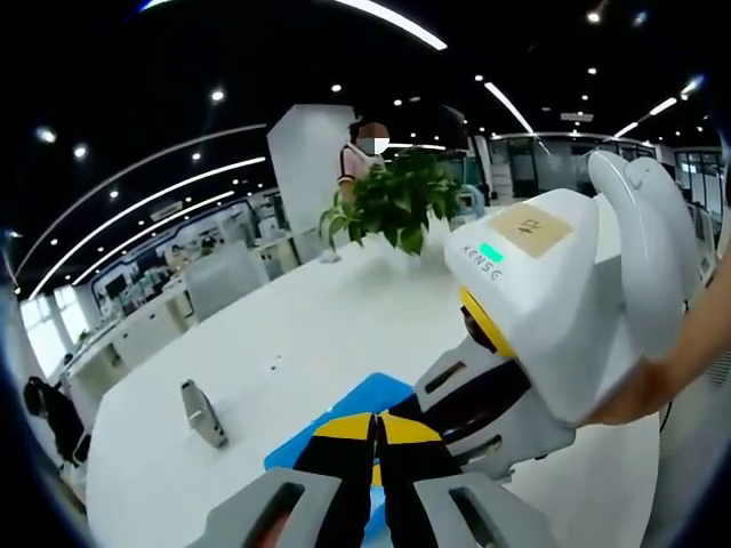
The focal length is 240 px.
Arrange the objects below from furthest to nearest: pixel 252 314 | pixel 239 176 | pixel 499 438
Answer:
pixel 239 176 > pixel 252 314 > pixel 499 438

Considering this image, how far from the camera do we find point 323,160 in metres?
2.940

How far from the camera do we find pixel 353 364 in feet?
1.218

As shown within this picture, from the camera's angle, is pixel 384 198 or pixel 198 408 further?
pixel 384 198

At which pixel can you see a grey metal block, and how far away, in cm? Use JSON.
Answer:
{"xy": [203, 414], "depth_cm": 23.3}

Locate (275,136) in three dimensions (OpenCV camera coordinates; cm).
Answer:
(-169.0, -264.5, 307.4)

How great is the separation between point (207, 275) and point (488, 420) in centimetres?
162.0

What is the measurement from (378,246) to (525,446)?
1000 mm

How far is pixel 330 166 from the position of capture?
2992 millimetres

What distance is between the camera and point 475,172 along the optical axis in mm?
1587

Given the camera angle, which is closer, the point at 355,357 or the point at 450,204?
the point at 355,357

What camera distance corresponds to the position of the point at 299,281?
0.851 metres

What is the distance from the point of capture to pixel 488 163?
4.386 m

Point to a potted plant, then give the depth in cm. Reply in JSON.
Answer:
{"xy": [399, 200], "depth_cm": 50.4}

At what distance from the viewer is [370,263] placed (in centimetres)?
82.6

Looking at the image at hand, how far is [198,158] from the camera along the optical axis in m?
2.803

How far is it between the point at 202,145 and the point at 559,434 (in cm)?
469.2

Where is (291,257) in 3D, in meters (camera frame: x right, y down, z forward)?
(-1.347, -0.599, 3.565)

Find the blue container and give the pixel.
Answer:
[340,414]

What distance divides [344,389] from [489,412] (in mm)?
261
